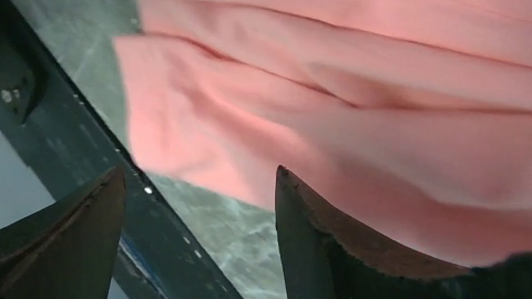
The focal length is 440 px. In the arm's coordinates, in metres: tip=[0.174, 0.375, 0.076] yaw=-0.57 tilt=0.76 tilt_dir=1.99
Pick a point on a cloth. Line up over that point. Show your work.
Cloth: pixel (351, 17)
Spot straight below the gripper: (289, 114)
Offset right in the image: about 0.022 m
Offset up in the image: about 0.046 m
Image right, in the arm's axes = (cos(yaw), sin(yaw)) = (cos(-0.57), sin(-0.57)) = (0.842, -0.540)
Image up, in the arm's axes = (-sin(yaw), cos(yaw)) = (0.540, 0.842)
Move = offset right * image right + offset up * image up = 0.022 * (0.842, -0.540) + 0.046 * (0.540, 0.842) = (0.043, 0.027) m
New position = tip + move = (0.174, 0.375) + (0.043, 0.027) = (0.217, 0.402) m
Length of the move = sqrt(0.043^2 + 0.027^2) = 0.051 m
Lined up to begin with (within 0.02 m)? 0.051 >= 0.02, so no
